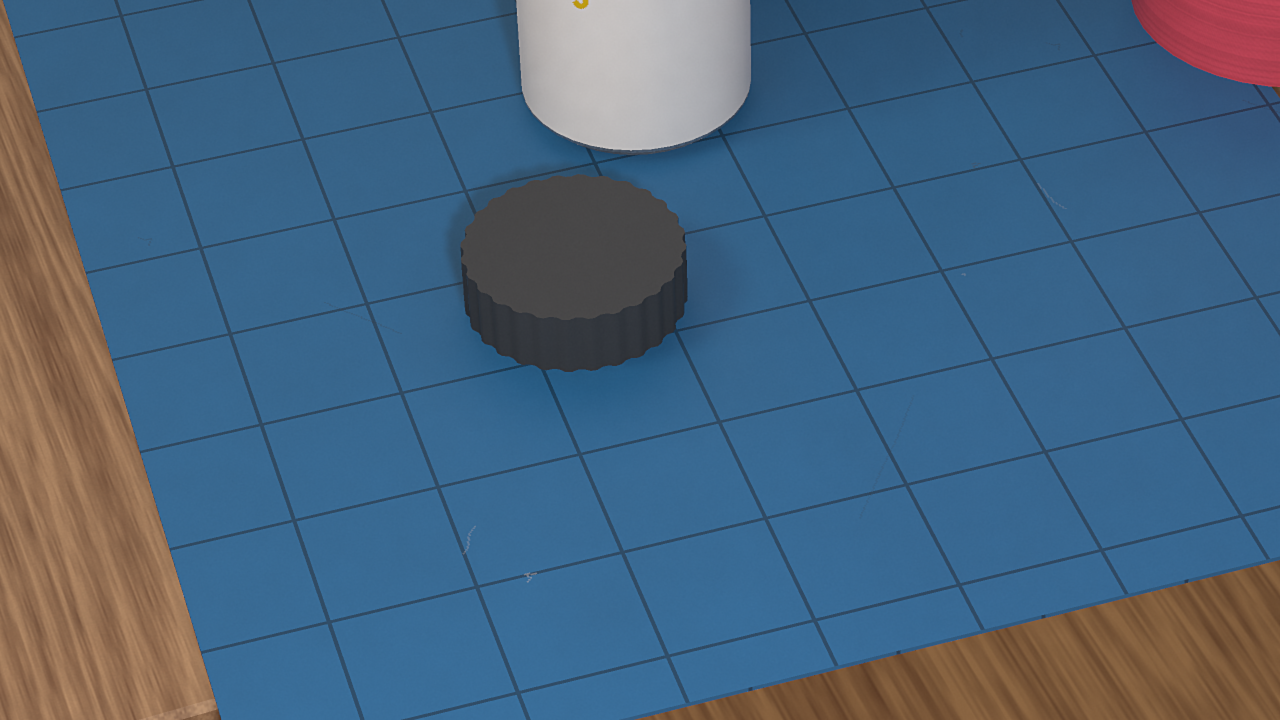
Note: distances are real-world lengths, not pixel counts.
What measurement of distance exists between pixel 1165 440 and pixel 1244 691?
951 millimetres

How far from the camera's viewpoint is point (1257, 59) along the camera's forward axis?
106.1cm

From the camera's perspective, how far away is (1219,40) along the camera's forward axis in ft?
3.485

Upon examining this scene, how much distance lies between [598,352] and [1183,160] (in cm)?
18.3

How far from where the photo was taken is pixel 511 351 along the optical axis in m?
0.987

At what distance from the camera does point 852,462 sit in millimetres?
954

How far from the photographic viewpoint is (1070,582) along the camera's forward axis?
0.920 m

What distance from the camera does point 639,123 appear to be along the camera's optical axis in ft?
3.407

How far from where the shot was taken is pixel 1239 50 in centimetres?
106.1

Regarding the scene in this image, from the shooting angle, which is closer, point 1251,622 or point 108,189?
point 108,189

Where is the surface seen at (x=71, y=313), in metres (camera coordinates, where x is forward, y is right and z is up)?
(1.009, -0.155, 0.013)

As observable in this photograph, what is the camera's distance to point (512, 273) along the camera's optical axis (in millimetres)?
986

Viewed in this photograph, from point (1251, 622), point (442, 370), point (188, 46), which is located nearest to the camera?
point (442, 370)

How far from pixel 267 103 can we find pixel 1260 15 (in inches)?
11.23

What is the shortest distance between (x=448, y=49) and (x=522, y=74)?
0.040 metres

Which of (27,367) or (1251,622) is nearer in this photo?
(27,367)

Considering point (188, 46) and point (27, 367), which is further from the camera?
point (188, 46)

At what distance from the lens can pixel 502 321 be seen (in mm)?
981

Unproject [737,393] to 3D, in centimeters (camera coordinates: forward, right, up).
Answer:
(97.5, 2.6, -0.9)

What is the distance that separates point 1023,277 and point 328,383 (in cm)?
19.0

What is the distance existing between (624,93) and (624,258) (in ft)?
0.208

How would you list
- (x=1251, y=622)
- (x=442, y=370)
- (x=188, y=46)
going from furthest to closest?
(x=1251, y=622) → (x=188, y=46) → (x=442, y=370)

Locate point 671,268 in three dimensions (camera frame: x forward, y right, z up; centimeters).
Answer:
(98.5, 0.8, 2.4)
